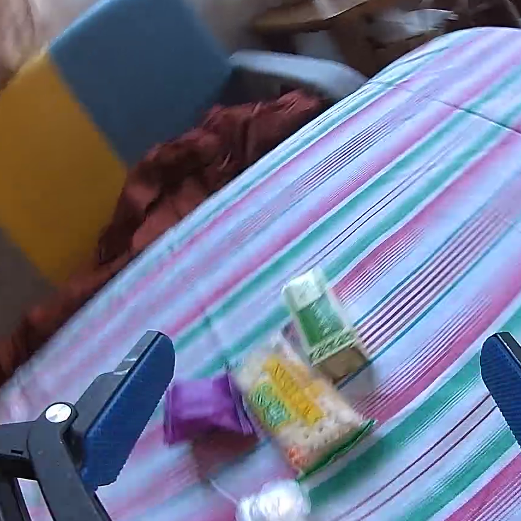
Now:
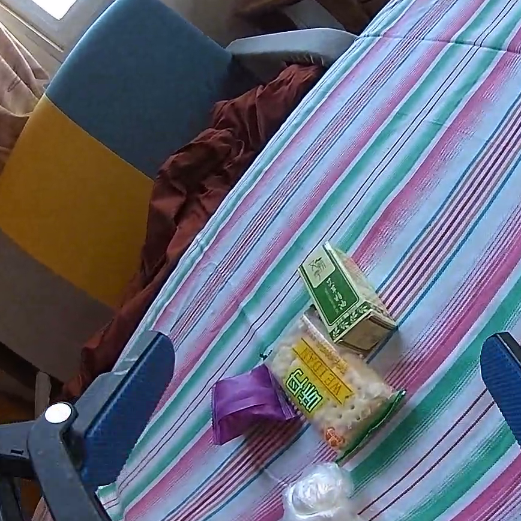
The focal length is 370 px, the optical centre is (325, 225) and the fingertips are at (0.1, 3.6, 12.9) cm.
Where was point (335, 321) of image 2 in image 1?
[317, 344]
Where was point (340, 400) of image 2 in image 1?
[308, 421]
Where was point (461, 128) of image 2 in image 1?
[458, 190]
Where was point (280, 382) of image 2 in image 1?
[243, 395]
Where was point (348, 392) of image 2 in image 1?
[318, 414]
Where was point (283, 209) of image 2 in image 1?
[267, 228]
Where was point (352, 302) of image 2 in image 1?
[336, 330]
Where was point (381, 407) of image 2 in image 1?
[349, 433]
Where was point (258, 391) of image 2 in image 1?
[218, 400]
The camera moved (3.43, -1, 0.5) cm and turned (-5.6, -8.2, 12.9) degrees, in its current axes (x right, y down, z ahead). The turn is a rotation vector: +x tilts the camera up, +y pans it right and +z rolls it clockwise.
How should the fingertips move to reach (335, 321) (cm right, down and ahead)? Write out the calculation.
In image 1: (317, 344)
Lens distortion: small
Corrected for the turn = (317, 344) rotated by (5.6, 8.2, -12.9) degrees = (392, 300)
Parallax in x = 392 - 335 = 57 px
Pixels from centre = 392 - 325 = 67 px
Depth = (focal length * move right - pixels from centre * move ahead) / parallax = (370 * 3.43 - 67 * 0.5) / 57 = (1269.1 - 33.5) / 57 = 1235.6 / 57 = 21.7 cm
Right of the camera = (x - centre x) * depth / focal length = (335 - 325) * 21.7 / 370 = 0.6 cm
Down from the camera = (y - centre y) * depth / focal length = (321 - 225) * 21.7 / 370 = 5.6 cm
From the fingertips = (right, down, depth) - fingertips = (0.6, 5.6, 21.7) - (0.1, 3.6, 12.9) = (0.5, 2.0, 8.8) cm
Would the fingertips close on that exact spot? no
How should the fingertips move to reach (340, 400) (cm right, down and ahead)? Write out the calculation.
In image 1: (308, 421)
Lens distortion: significant, but it mostly cancels in the depth
Corrected for the turn = (308, 421) rotated by (5.6, 8.2, -12.9) degrees = (399, 372)
Parallax in x = 399 - 340 = 59 px
Pixels from centre = 399 - 325 = 74 px
Depth = (focal length * move right - pixels from centre * move ahead) / parallax = (370 * 3.43 - 74 * 0.5) / 59 = (1269.1 - 37) / 59 = 1232.1 / 59 = 20.9 cm
Right of the camera ≈ 0.9 cm
Down from the camera ≈ 10.8 cm
From the fingertips = (right, down, depth) - fingertips = (0.9, 10.8, 20.9) - (0.1, 3.6, 12.9) = (0.8, 7.2, 8.0) cm
Would the fingertips close on that exact spot? no
